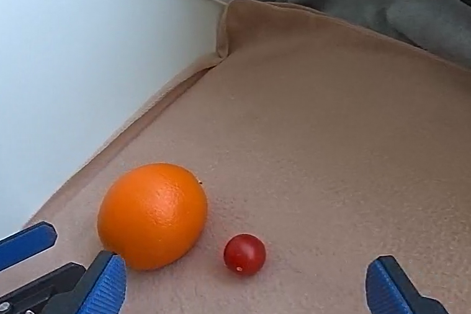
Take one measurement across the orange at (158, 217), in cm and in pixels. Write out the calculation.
True size ≈ 6.3 cm
Edge pixels: (114, 183), (193, 245)
Apparent size = √((193 − 114)² + (245 − 183)²) = 100 px
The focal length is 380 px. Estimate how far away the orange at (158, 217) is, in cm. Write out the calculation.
Distance = focal length × true size / apparent size = 380 × 6.3 / 100 = 23.9 cm
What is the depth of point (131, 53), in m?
0.318
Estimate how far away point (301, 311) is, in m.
0.199
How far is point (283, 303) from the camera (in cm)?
20.5
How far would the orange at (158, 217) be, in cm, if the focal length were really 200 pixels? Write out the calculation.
Distance = focal length × true size / apparent size = 200 × 6.3 / 100 = 12.6 cm
